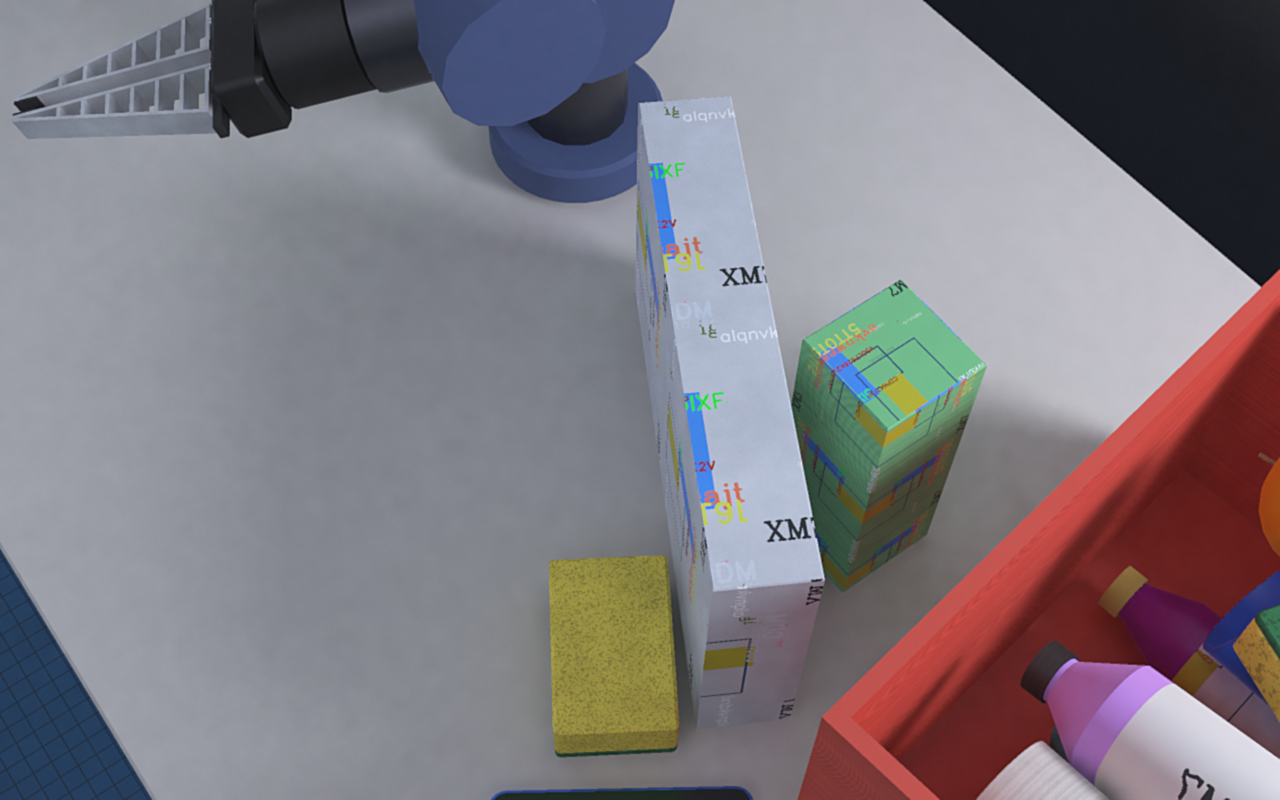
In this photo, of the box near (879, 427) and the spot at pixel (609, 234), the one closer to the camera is the box near (879, 427).
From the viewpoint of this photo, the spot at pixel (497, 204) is 45.0 in away.
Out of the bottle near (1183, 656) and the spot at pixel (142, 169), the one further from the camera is the spot at pixel (142, 169).
